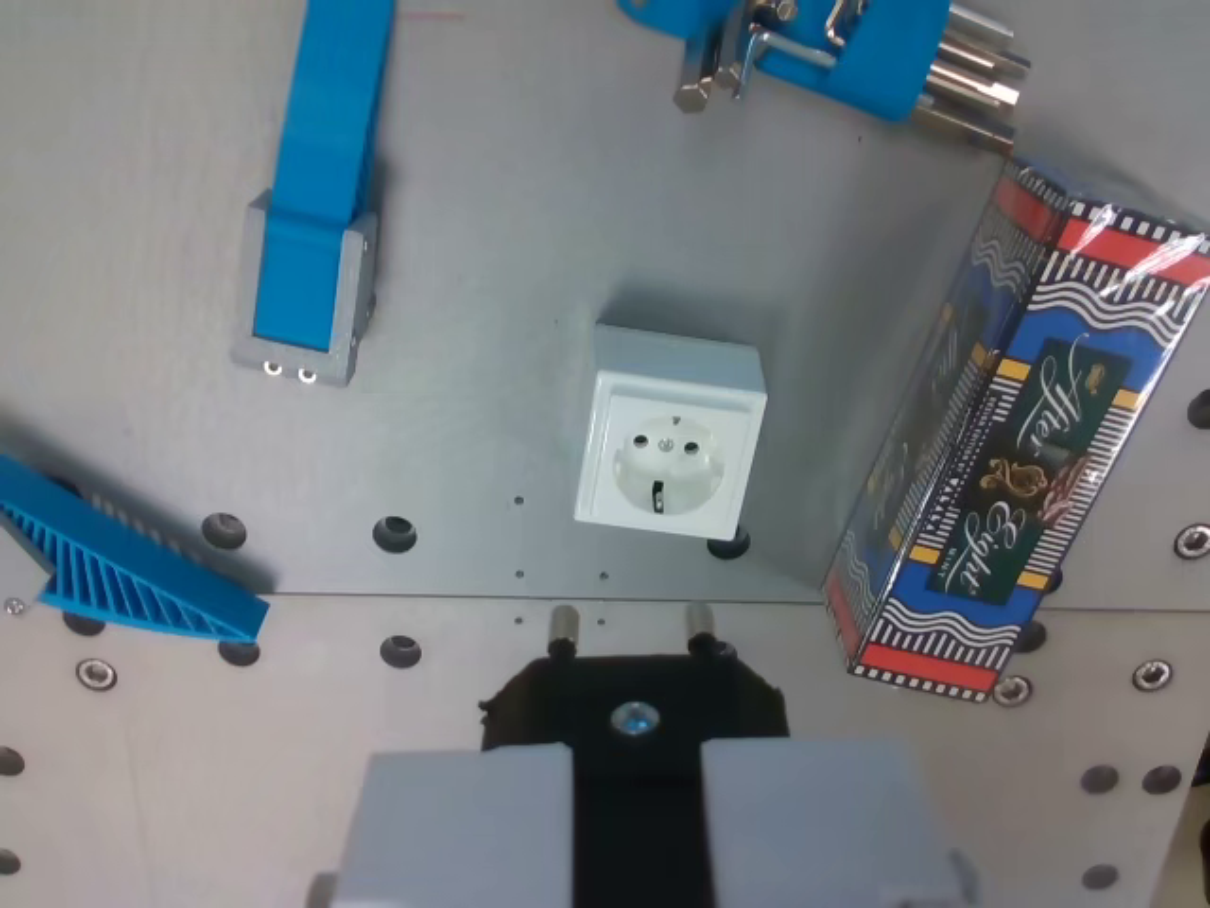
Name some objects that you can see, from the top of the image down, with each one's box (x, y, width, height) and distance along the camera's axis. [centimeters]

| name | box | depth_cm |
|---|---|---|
| blue part with metal rods | [253, 0, 142, 352] | 37.9 |
| blue part with metal rods | [618, 0, 331, 121] | 37.6 |
| white power socket | [575, 325, 193, 214] | 40.5 |
| blue ribbed plastic part | [0, 456, 268, 185] | 44.6 |

